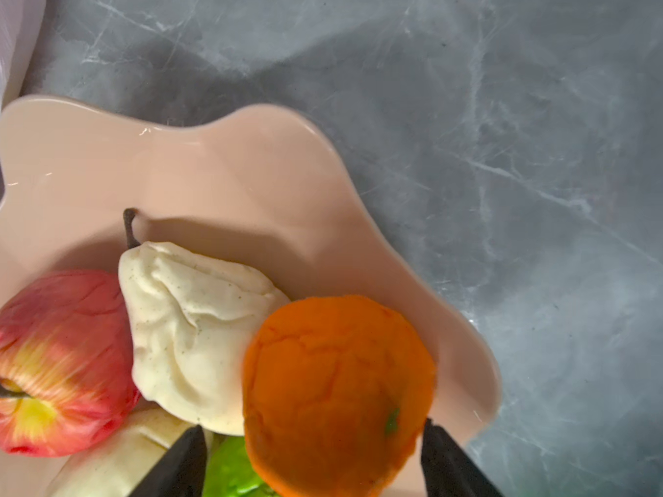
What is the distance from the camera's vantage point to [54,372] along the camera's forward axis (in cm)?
10.8

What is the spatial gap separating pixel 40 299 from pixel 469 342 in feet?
0.515

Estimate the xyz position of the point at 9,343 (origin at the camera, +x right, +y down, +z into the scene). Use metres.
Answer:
(-0.111, 0.031, 0.106)

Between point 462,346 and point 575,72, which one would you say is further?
point 575,72

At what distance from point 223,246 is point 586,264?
0.173 metres

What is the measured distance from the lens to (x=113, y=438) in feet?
0.421

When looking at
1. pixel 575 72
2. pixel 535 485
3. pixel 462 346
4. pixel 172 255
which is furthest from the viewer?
pixel 535 485

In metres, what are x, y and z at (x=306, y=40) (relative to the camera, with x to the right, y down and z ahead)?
(-0.013, -0.095, 0.163)

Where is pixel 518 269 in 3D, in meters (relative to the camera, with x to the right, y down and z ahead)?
(0.091, 0.010, 0.168)

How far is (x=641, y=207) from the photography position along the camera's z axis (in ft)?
0.527

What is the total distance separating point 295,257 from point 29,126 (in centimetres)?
10.9

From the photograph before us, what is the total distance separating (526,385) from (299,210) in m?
0.144

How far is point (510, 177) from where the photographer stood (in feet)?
0.536

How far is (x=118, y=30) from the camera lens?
168 mm

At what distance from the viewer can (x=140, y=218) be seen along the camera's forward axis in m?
0.152

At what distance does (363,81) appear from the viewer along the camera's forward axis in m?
0.163

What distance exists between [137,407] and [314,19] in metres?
0.188

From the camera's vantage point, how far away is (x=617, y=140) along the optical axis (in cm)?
15.8

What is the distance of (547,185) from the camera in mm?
162

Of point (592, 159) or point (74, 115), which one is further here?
point (592, 159)

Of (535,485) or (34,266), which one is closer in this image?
(34,266)

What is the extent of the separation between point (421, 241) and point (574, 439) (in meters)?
0.123

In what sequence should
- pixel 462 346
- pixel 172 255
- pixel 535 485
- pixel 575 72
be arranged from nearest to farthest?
1. pixel 462 346
2. pixel 172 255
3. pixel 575 72
4. pixel 535 485
